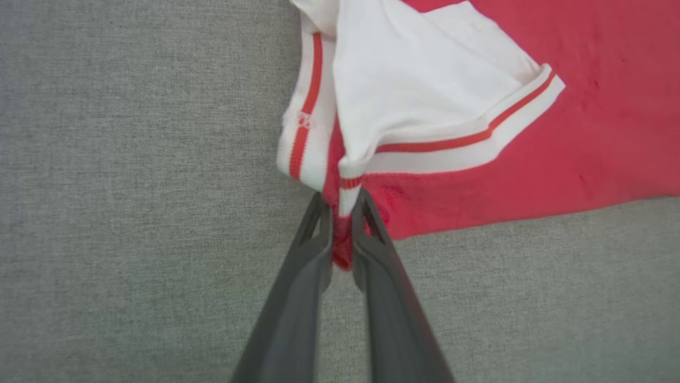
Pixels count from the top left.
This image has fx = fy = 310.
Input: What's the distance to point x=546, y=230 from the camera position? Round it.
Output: about 17 cm
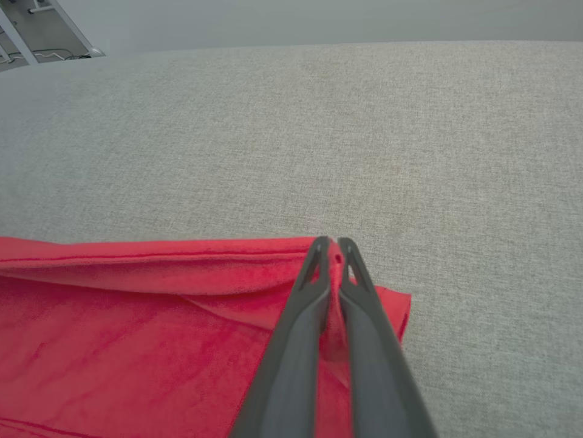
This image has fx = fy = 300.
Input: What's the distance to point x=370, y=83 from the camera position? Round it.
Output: about 26 cm
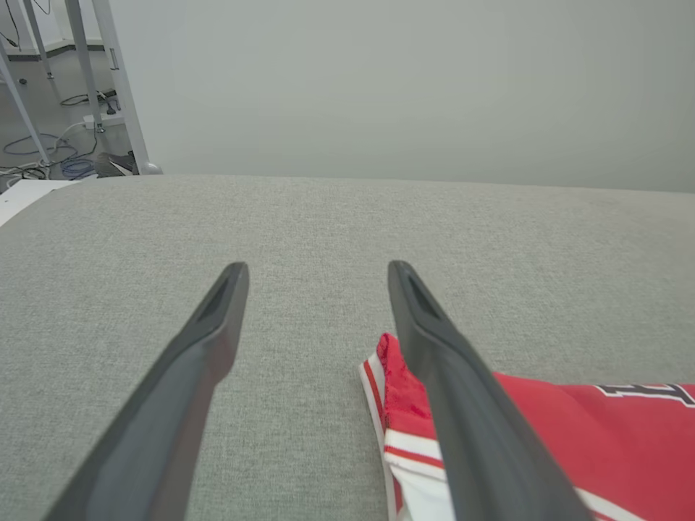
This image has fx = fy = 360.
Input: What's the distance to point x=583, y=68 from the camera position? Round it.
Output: about 58 cm
